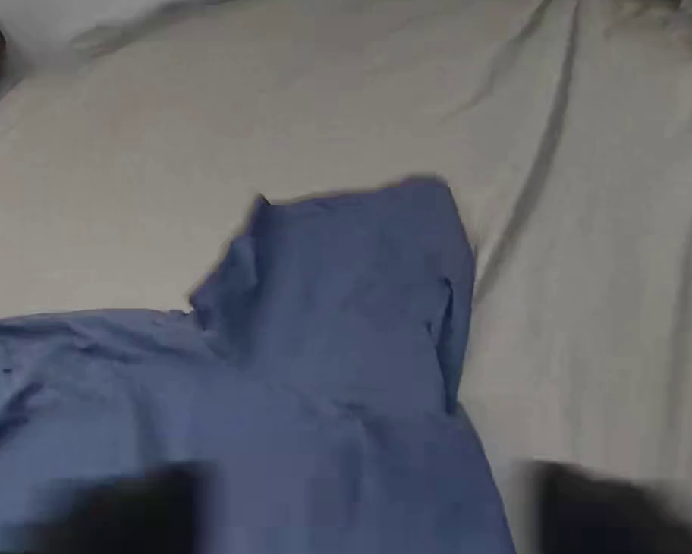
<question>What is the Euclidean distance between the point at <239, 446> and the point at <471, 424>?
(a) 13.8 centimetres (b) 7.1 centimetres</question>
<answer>(a) 13.8 centimetres</answer>
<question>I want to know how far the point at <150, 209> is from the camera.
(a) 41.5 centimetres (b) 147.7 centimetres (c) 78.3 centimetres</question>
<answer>(a) 41.5 centimetres</answer>
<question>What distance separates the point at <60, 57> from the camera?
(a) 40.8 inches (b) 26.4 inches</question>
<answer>(a) 40.8 inches</answer>
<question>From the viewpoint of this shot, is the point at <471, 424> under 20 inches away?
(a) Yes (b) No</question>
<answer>(a) Yes</answer>
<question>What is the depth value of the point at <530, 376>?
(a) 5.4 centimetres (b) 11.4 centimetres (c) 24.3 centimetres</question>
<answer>(c) 24.3 centimetres</answer>
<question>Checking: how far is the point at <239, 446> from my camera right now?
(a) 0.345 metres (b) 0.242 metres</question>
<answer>(b) 0.242 metres</answer>
